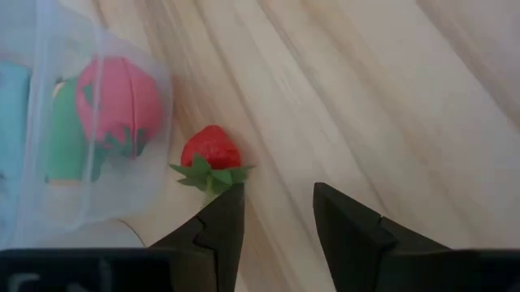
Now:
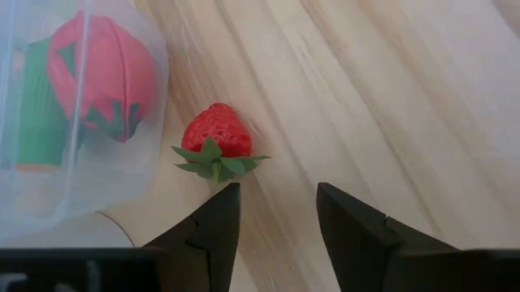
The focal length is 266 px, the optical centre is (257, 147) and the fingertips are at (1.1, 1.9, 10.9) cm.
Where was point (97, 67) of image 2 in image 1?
[111, 100]
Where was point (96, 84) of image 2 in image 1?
[110, 114]
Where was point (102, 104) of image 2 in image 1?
[116, 129]
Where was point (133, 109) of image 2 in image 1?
[140, 133]
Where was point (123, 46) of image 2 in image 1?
[133, 81]
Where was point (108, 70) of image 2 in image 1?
[120, 101]
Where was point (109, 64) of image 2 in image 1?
[121, 96]
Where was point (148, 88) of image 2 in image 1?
[154, 114]
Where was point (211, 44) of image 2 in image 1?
[208, 74]
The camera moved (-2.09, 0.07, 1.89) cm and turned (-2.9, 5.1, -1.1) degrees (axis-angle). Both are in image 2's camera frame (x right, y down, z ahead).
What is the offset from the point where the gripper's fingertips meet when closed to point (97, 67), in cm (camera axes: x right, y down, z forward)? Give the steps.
Match in image 1: (111, 100)
Lens distortion: small
Without the rotation = (111, 100) rotated by (2.9, -5.1, 1.1) degrees = (78, 80)
Parallax in x = 78 - 97 = -19 px
Pixels from centre = 78 - 257 = -179 px
Depth = (focal length * move right - pixels from centre * move ahead) / parallax = (266 * (-2.09) - (-179) * 1.89) / (-19) = (-555.94 - (-338.31)) / (-19) = -217.63 / (-19) = 11.5 cm
Right of the camera = (x - centre x) * depth / focal length = (97 - 257) * 11.5 / 266 = -6.9 cm
Down from the camera = (y - centre y) * depth / focal length = (67 - 147) * 11.5 / 266 = -3.5 cm
From the fingertips = (right, down, depth) - fingertips = (-6.9, -3.5, 11.5) - (1.1, 1.9, 10.9) = (-8.0, -5.4, 0.6) cm
Would closing now pinch that exact spot? no
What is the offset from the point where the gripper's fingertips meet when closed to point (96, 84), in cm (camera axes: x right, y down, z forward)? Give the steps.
Match in image 1: (110, 114)
Lens distortion: small
Without the rotation = (110, 114) rotated by (2.9, -5.1, 1.1) degrees = (77, 95)
Parallax in x = 77 - 96 = -19 px
Pixels from centre = 77 - 257 = -180 px
Depth = (focal length * move right - pixels from centre * move ahead) / parallax = (266 * (-2.09) - (-180) * 1.89) / (-19) = (-555.94 - (-340.2)) / (-19) = -215.74 / (-19) = 11.4 cm
Right of the camera = (x - centre x) * depth / focal length = (96 - 257) * 11.4 / 266 = -6.9 cm
Down from the camera = (y - centre y) * depth / focal length = (84 - 147) * 11.4 / 266 = -2.7 cm
From the fingertips = (right, down, depth) - fingertips = (-6.9, -2.7, 11.4) - (1.1, 1.9, 10.9) = (-8.0, -4.6, 0.5) cm
Would closing now pinch that exact spot? no
